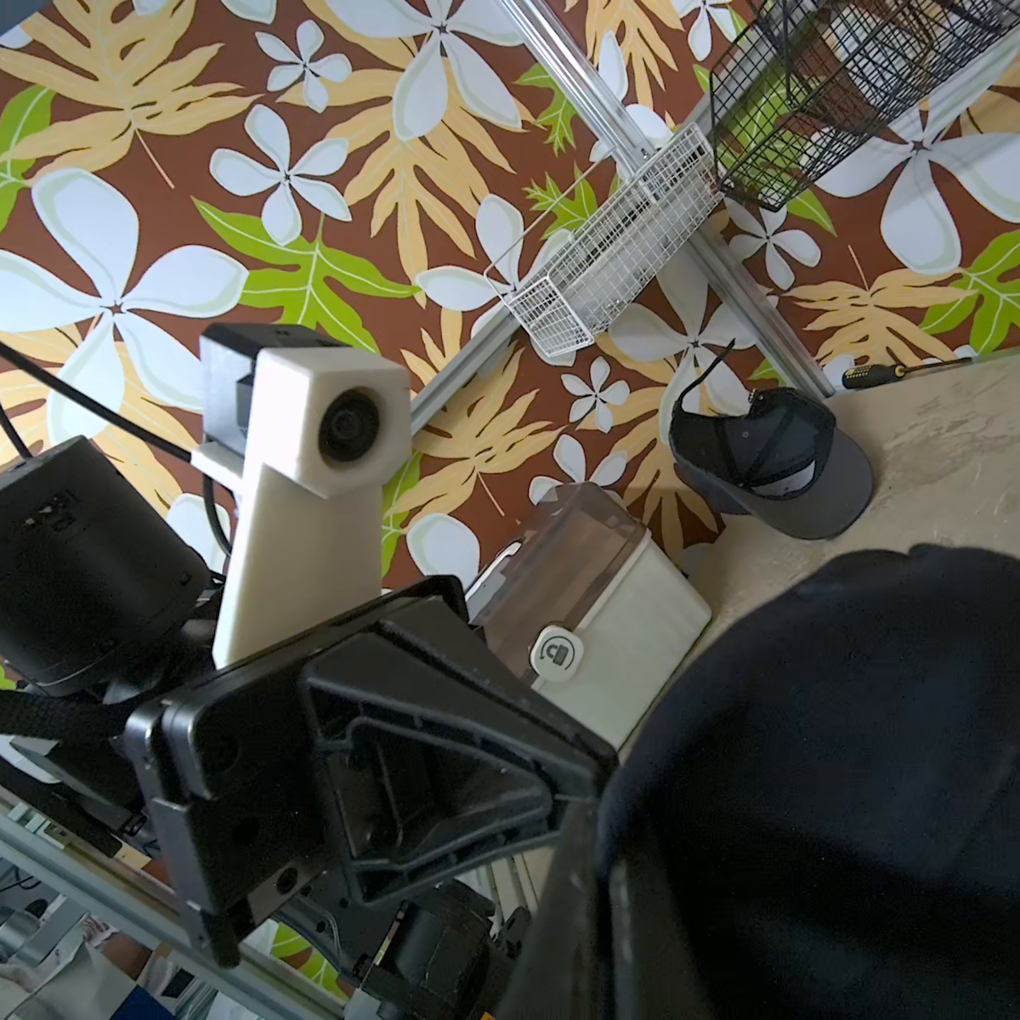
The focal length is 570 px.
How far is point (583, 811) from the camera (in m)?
0.09
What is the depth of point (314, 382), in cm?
13.3
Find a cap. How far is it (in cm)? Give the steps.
Pixel: (778, 461)
Opposite edges: (671, 418), (872, 492)
Apparent span = √((872 − 671)² + (492 − 418)²) = 214 px
True span ≈ 27.0 cm
Distance from the camera = focal length × true span ÷ apparent span = 570 × 27.0 ÷ 214 = 71.9 cm
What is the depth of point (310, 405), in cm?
13.5
